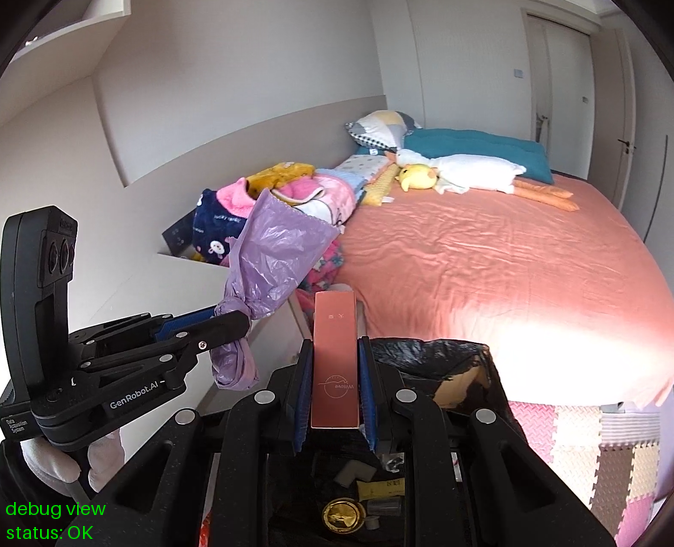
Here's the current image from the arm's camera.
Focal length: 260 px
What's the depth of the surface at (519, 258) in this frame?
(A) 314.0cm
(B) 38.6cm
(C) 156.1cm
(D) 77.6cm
(D) 77.6cm
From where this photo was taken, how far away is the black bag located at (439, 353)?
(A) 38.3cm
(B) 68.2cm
(A) 38.3cm
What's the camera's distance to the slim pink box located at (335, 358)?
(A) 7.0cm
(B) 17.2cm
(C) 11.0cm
(C) 11.0cm
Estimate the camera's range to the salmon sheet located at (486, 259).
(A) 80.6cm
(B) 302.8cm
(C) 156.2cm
(A) 80.6cm
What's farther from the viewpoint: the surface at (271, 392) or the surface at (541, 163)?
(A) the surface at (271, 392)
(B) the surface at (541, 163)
(B) the surface at (541, 163)
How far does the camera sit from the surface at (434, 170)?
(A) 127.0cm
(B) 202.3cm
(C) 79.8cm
(A) 127.0cm
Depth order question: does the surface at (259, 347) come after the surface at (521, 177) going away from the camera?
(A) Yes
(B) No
(B) No
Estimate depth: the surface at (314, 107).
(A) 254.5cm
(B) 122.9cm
(B) 122.9cm
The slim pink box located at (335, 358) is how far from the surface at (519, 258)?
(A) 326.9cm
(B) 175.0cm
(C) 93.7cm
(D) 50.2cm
(C) 93.7cm
